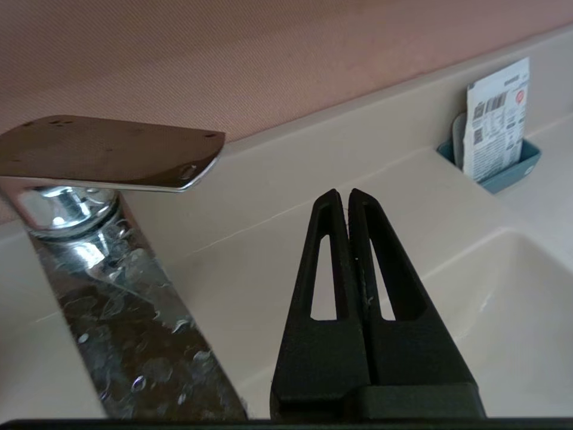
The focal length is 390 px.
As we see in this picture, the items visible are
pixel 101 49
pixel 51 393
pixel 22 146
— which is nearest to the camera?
pixel 22 146

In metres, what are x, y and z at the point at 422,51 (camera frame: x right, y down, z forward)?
(0.112, -0.134, 0.311)

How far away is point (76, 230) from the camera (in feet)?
0.577

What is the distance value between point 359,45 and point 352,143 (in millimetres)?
77

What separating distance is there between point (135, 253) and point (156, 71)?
0.353ft

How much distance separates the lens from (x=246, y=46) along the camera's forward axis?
24.1cm

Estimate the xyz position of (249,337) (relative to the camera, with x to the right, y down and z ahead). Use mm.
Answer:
(-25, 84, 265)

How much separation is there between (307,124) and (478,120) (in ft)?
0.576

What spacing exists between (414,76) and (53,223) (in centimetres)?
28.6

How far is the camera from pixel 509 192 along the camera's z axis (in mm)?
395

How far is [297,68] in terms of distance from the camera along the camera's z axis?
0.267 m

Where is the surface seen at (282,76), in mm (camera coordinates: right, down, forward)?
(-2, -95, 266)

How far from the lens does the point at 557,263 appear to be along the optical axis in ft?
0.930

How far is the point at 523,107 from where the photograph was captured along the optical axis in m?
0.371

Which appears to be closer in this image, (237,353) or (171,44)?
(171,44)

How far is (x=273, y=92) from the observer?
27.1cm

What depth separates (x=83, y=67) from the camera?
0.684ft

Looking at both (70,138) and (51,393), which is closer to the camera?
(70,138)

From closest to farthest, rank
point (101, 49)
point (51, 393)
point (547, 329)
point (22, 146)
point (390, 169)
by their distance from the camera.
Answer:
point (22, 146) → point (101, 49) → point (51, 393) → point (547, 329) → point (390, 169)

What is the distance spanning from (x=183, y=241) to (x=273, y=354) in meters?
0.108

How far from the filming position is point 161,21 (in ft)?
0.694

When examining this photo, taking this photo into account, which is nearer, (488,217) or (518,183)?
(488,217)

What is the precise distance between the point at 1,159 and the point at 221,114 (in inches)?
5.23
